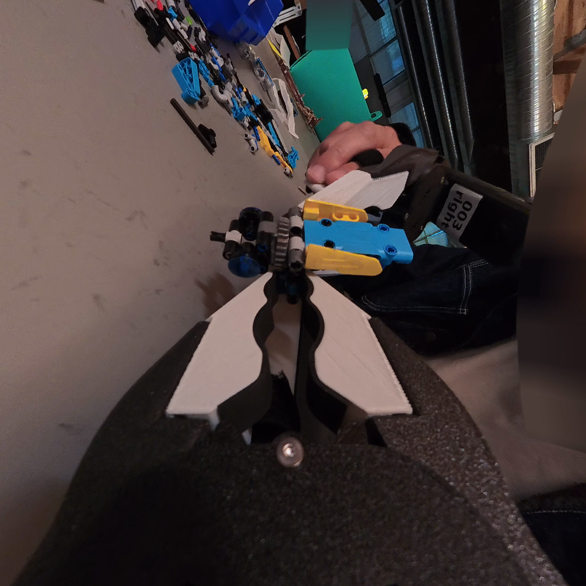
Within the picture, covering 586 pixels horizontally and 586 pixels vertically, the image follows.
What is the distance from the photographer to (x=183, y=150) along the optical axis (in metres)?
0.20

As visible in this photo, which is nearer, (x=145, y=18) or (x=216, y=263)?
(x=216, y=263)

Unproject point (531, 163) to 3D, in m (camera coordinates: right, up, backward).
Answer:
(2.808, 1.522, -2.895)

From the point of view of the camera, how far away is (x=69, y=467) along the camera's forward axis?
0.08 m

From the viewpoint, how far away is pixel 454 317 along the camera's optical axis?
0.35 meters

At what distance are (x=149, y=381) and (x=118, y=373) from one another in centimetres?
4.5

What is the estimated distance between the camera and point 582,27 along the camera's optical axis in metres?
2.60

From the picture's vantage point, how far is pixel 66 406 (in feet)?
0.28

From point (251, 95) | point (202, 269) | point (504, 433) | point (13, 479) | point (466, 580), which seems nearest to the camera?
point (466, 580)

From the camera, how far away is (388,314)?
1.273 ft

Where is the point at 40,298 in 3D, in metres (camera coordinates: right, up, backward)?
(-0.091, -0.002, -0.089)

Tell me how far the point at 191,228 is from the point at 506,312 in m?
0.38

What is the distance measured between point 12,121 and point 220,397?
0.14m

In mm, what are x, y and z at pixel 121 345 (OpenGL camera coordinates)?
(-74, -23, -106)

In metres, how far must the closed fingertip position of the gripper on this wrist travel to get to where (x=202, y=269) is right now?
0.06

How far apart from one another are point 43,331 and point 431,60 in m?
6.07

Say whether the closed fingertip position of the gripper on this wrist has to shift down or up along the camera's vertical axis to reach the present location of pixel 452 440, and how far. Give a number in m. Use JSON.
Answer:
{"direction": "down", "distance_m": 0.049}

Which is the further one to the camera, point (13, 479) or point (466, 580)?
point (13, 479)

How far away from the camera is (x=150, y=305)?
125mm

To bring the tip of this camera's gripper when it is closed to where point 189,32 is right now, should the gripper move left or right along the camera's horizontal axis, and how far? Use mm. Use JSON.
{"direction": "left", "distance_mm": 121}

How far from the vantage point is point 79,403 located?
8.7 centimetres

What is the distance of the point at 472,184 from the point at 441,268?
0.23 metres

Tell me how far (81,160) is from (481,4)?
5131mm

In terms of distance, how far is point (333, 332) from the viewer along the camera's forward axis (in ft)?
0.29

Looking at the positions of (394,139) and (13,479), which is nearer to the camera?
(13,479)

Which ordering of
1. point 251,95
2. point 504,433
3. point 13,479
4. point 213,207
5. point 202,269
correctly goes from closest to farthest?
point 13,479
point 202,269
point 213,207
point 504,433
point 251,95

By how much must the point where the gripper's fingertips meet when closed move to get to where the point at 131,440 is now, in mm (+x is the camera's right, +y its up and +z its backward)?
(-37, -49, 96)
